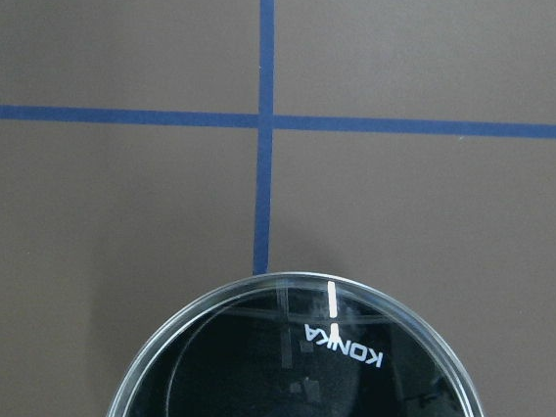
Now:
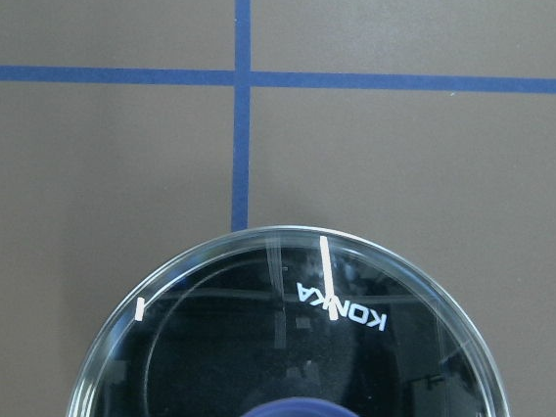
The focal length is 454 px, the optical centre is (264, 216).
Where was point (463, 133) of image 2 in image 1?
[470, 175]
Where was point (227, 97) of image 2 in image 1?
[251, 138]
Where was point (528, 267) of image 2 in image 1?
[529, 302]
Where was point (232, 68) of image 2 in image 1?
[256, 111]
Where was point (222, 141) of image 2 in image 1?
[246, 179]
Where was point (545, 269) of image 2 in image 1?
[546, 304]
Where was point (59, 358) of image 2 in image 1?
[93, 378]
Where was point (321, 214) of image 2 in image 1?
[337, 249]
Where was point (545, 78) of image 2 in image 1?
[549, 124]
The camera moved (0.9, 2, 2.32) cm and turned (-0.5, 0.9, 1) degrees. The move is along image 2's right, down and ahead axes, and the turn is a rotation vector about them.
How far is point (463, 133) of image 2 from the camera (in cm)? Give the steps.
Same point in image 1: (470, 175)
Lens distortion: small
With the camera's turn undone = (470, 175) rotated by (0.5, -0.9, -1) degrees = (461, 168)
Parallax in y = 168 - 133 = 35 px
Pixels from centre = 168 - 216 = -48 px
Depth = (focal length * move down - pixels from centre * move ahead) / parallax = (454 * 2 - (-48) * 2.32) / 35 = (908 - (-111.36)) / 35 = 1019.36 / 35 = 29.1 cm
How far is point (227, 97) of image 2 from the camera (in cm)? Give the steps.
Same point in image 1: (251, 138)
Lens distortion: small
With the camera's turn undone = (251, 138) rotated by (0.5, -0.9, -1) degrees = (242, 134)
Parallax in y = 134 - 97 = 37 px
Pixels from centre = 134 - 216 = -82 px
Depth = (focal length * move down - pixels from centre * move ahead) / parallax = (454 * 2 - (-82) * 2.32) / 37 = (908 - (-190.24)) / 37 = 1098.24 / 37 = 29.7 cm
